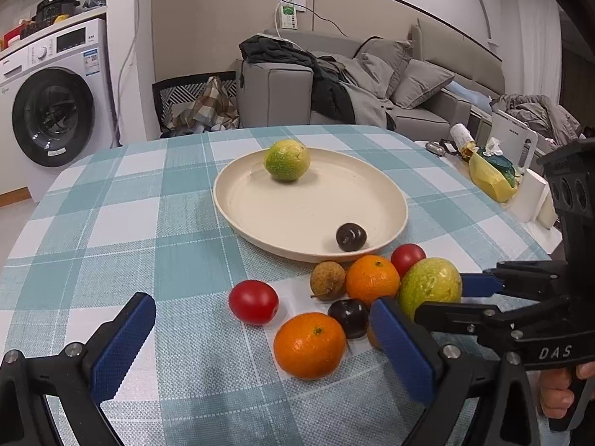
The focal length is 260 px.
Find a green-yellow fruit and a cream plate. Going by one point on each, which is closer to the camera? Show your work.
Green-yellow fruit: at (286, 159), depth ≈ 27.2 cm
Cream plate: at (293, 219), depth ≈ 24.6 cm
Depths: 24.6 < 27.2
Closer: cream plate
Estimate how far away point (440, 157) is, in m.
0.653
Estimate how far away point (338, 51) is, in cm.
139.8
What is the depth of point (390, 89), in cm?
118.0
